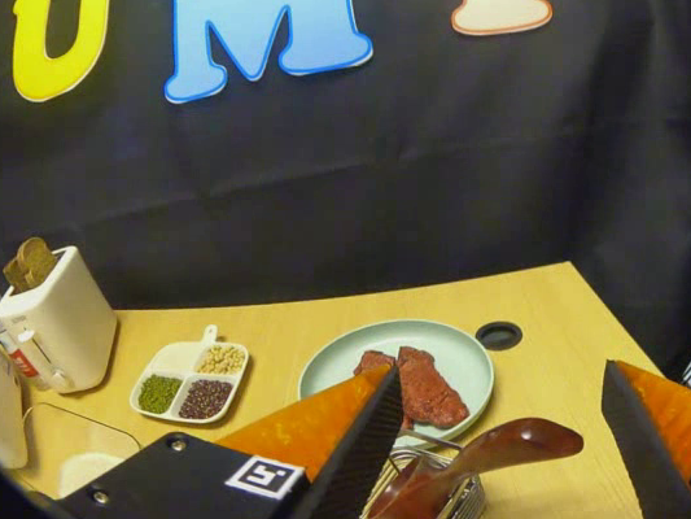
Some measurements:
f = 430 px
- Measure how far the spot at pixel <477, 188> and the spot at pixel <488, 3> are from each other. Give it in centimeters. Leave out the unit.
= 33.6
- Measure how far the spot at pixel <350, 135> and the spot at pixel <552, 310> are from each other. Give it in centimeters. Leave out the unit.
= 40.3
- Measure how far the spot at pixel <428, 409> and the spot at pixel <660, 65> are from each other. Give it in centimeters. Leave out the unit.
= 65.4
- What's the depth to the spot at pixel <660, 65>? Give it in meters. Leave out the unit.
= 0.450
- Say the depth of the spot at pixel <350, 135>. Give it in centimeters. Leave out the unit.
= 60.9
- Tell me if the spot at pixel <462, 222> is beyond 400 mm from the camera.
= yes
